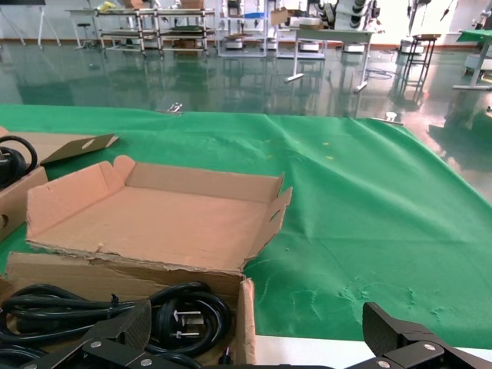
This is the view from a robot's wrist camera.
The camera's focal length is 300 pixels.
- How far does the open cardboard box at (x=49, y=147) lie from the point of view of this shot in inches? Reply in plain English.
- That's 22.3 in.
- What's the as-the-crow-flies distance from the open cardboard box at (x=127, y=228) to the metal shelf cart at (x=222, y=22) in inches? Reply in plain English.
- Roughly 200.2 in in a straight line.
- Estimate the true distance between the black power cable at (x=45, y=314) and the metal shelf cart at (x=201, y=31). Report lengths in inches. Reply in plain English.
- Straight line: 206.6 in.
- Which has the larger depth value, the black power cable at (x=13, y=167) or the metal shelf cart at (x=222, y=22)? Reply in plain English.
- the metal shelf cart
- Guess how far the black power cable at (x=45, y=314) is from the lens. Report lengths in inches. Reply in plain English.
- About 9.8 in.
